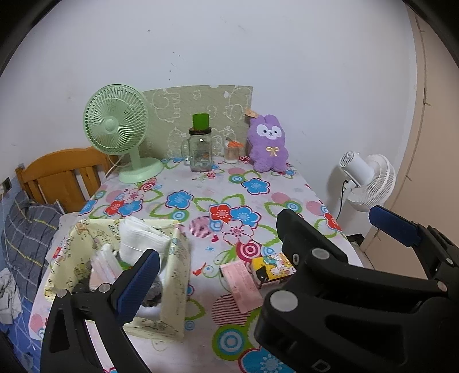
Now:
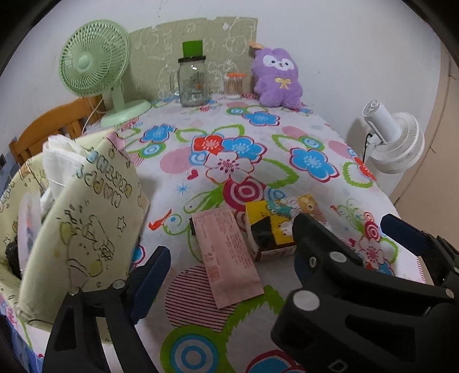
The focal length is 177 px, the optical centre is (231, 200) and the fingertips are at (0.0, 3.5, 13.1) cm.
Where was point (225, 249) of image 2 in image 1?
[242, 284]
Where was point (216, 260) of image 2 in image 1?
[238, 290]
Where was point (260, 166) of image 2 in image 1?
[257, 231]
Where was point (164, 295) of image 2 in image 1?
[210, 311]
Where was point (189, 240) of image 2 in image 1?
[220, 280]
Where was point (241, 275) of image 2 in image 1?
[252, 296]
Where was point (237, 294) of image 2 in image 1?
[251, 305]
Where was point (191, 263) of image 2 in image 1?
[223, 292]
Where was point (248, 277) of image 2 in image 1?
[255, 297]
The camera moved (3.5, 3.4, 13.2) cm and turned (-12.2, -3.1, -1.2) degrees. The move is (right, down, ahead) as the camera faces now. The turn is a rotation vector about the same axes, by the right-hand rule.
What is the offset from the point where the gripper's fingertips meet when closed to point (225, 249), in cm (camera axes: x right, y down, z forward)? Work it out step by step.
Match in image 1: (242, 284)
Lens distortion: too large to triangulate
Depth ≈ 14.4 cm
Right of the camera = (x - centre x) · depth / focal length = (225 - 231) · 14.4 / 177 = -0.5 cm
Down from the camera = (y - centre y) · depth / focal length = (249 - 200) · 14.4 / 177 = 4.0 cm
From the fingertips = (right, down, depth) - fingertips = (-0.5, 4.0, 14.4) - (0.0, 3.5, 13.1) = (-0.5, 0.5, 1.3) cm
Would closing now pinch that exact spot? maybe
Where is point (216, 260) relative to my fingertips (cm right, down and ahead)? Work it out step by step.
Match in image 1: (238, 290)
Lens distortion: too large to triangulate
Depth ≈ 13.8 cm
Right of the camera ≈ -1.2 cm
Down from the camera ≈ 4.9 cm
From the fingertips = (right, down, depth) - fingertips = (-1.2, 4.9, 13.8) - (0.0, 3.5, 13.1) = (-1.2, 1.4, 0.7) cm
Would closing now pinch that exact spot? maybe
